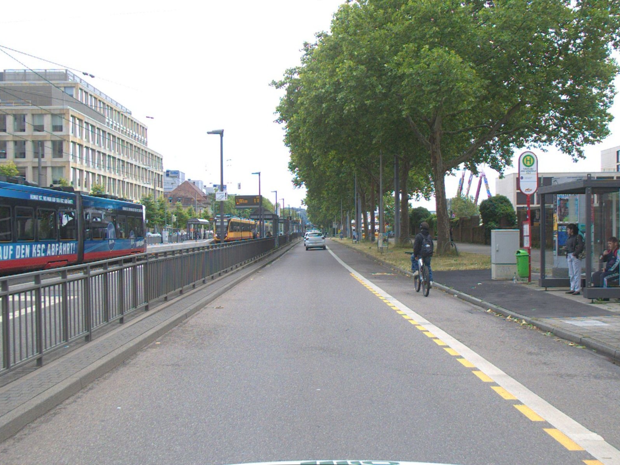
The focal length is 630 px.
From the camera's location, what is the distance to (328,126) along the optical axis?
28.8 metres

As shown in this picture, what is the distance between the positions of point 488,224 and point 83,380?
5146 cm

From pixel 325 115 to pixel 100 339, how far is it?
69.7 ft

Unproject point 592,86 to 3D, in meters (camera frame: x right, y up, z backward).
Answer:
(15.28, 7.49, -33.60)

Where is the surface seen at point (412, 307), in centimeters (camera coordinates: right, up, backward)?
(226, -157, -1374)

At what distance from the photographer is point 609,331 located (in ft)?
31.6

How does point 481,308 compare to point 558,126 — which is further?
point 558,126

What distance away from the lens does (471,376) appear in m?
6.99

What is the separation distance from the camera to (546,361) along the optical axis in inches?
309

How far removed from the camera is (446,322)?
11263 mm

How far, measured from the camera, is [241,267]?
24.8 metres

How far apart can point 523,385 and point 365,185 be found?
69430 millimetres

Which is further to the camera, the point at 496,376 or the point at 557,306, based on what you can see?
the point at 557,306

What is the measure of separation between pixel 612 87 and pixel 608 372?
98.2 feet

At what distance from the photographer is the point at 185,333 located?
966cm

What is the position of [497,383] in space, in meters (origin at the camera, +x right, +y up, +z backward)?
(2.00, -1.54, -6.66)

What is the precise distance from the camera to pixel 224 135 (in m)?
21.4

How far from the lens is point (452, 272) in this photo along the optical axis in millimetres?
23283

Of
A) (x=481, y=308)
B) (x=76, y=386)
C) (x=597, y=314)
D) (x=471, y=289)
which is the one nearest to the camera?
(x=76, y=386)

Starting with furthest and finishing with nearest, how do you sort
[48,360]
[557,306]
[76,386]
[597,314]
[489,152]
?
1. [489,152]
2. [557,306]
3. [597,314]
4. [48,360]
5. [76,386]

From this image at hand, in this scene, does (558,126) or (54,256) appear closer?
(54,256)

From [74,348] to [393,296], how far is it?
32.5ft

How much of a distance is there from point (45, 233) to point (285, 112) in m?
13.2
